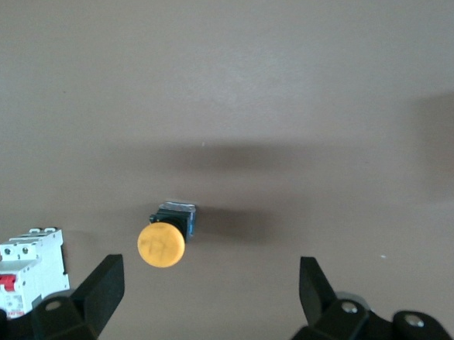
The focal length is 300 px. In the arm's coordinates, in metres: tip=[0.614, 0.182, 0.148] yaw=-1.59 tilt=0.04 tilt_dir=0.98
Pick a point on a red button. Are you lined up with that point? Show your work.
Red button: at (8, 279)
Going straight down, the gripper lands at: (228, 197)
Gap right in the picture: about -0.195 m
Gap up in the picture: about -0.061 m
Picture right, in the arm's axes = (cos(yaw), sin(yaw)) = (cos(-1.59), sin(-1.59)) = (-0.019, -1.000)
Picture up, in the arm's axes = (-sin(yaw), cos(yaw)) = (1.000, -0.019)
Move = gap right * picture right + gap up * picture up = -0.195 * (-0.019, -1.000) + (-0.061) * (1.000, -0.019) = (-0.057, 0.196) m
New position = tip + move = (0.614, 0.182) + (-0.057, 0.196) = (0.557, 0.378) m
Length of the move = sqrt((-0.057)^2 + 0.196^2) = 0.204 m
Lined up (within 0.02 m)? 0.204 >= 0.02, so no
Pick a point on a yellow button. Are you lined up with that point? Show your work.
Yellow button: at (160, 241)
Going straight down, the gripper lands at: (228, 197)
Gap right in the picture: about -0.053 m
Gap up in the picture: about -0.019 m
Picture right, in the arm's axes = (cos(yaw), sin(yaw)) = (cos(-1.59), sin(-1.59)) = (-0.019, -1.000)
Picture up, in the arm's axes = (-sin(yaw), cos(yaw)) = (1.000, -0.019)
Move = gap right * picture right + gap up * picture up = -0.053 * (-0.019, -1.000) + (-0.019) * (1.000, -0.019) = (-0.018, 0.053) m
New position = tip + move = (0.614, 0.182) + (-0.018, 0.053) = (0.596, 0.235) m
Length of the move = sqrt((-0.018)^2 + 0.053^2) = 0.056 m
Lined up (within 0.02 m)? 0.056 >= 0.02, so no
